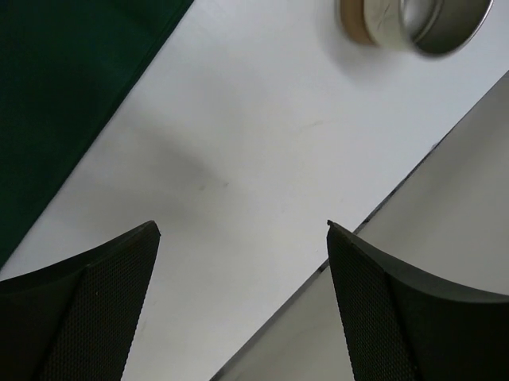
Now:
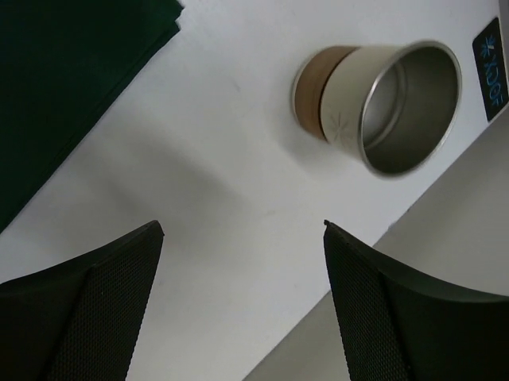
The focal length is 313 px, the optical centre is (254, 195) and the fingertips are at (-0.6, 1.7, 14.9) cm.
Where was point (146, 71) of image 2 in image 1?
out of view
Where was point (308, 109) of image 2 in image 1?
[352, 5]
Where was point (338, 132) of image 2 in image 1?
[381, 18]
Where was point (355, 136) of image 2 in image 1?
[396, 15]
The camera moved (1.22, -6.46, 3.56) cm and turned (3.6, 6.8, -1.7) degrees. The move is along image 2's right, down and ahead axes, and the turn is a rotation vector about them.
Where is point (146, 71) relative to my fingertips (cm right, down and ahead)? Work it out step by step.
Same point in image 1: out of view, so can't triangulate
Depth ≈ 18.3 cm
Right of the camera = (x - centre x) · depth / focal length = (146 - 254) · 18.3 / 313 = -6.3 cm
Down from the camera = (y - centre y) · depth / focal length = (71 - 195) · 18.3 / 313 = -7.2 cm
From the fingertips = (right, down, depth) - fingertips = (-6.3, -7.2, 18.3) - (-0.6, 1.7, 14.9) = (-5.7, -8.9, 3.4) cm
Would closing now pinch that exact spot? no
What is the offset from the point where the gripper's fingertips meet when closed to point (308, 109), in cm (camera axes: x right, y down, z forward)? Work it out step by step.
Same point in image 1: (352, 5)
Lens distortion: small
Without the rotation = (352, 5) rotated by (-3.6, -6.8, 1.7) degrees = (315, 38)
Shift in y = 38 - 109 = -71 px
Pixels from centre = 38 - 195 = -157 px
Depth = (focal length · move down - pixels from centre · move ahead) / shift = (313 · (-6.46) - (-157) · 3.56) / (-71) = (-2021.98 - (-558.92)) / (-71) = -1463.06 / (-71) = 20.6 cm
Right of the camera = (x - centre x) · depth / focal length = (308 - 254) · 20.6 / 313 = 3.6 cm
Down from the camera = (y - centre y) · depth / focal length = (109 - 195) · 20.6 / 313 = -5.7 cm
From the fingertips = (right, down, depth) - fingertips = (3.6, -5.7, 20.6) - (-0.6, 1.7, 14.9) = (4.2, -7.4, 5.7) cm
Would closing now pinch that exact spot? no
